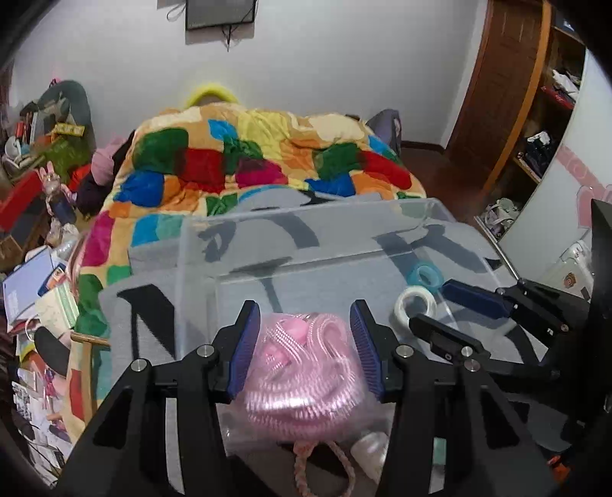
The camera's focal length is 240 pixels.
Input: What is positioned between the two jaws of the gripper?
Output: A bundle of shiny pink cord is between the gripper's jaws.
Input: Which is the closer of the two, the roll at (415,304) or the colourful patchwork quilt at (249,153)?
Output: the roll
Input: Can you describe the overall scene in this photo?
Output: A black gripper is reaching toward a bundle of pink cord at a clear plastic bin in a bedroom. Behind the bin is a bed with a multicoloured patchwork cover, with a cluttered pile of belongings on the left. A brown door and open shelves are on the right.
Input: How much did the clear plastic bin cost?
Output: The photo can't tell us what the bin cost.
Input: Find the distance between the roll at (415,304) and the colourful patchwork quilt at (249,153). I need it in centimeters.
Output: approximately 60.7 centimetres
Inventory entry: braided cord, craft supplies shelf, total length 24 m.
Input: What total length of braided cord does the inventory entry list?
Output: 24 m
